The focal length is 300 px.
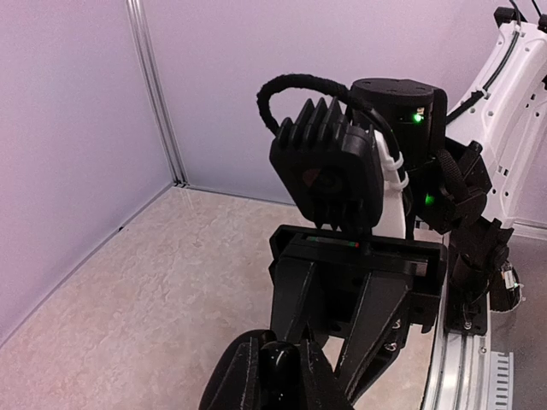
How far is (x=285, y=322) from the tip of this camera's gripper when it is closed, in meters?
0.032

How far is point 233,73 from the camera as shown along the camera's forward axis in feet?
2.086

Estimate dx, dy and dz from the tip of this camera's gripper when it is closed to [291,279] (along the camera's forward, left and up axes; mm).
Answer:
(48, -7, 15)

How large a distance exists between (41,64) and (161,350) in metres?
0.605

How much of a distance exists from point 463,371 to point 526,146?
298 mm

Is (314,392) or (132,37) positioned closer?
(314,392)

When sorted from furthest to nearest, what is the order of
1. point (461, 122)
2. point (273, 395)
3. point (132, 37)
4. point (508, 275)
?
point (132, 37) → point (508, 275) → point (461, 122) → point (273, 395)

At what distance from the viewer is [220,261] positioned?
55.7 centimetres

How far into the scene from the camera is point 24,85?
427 millimetres

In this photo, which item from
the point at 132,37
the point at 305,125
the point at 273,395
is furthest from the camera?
the point at 132,37

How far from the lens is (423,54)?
44.6cm

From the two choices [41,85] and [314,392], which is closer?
[314,392]

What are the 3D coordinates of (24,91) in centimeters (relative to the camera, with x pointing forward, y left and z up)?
(43.0, 50.4, 22.9)

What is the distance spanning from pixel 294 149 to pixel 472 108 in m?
0.219

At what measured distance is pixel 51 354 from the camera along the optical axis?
39.3cm

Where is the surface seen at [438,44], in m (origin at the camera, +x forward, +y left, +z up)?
(0.423, -0.287, 0.281)

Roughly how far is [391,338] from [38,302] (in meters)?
0.710

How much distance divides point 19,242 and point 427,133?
0.709 m

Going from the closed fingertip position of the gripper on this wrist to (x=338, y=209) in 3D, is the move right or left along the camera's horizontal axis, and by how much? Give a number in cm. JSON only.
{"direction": "right", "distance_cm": 2.4}

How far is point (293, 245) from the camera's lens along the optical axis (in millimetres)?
159

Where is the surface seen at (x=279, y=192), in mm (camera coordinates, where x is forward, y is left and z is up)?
(775, -14, 34)

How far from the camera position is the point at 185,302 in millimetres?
483

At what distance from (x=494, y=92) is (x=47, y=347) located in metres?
0.742

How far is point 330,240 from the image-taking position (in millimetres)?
157

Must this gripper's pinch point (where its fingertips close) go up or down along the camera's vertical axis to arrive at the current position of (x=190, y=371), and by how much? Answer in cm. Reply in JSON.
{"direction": "down", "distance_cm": 18.4}

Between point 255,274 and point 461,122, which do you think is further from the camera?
point 255,274

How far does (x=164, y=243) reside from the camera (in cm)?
62.1
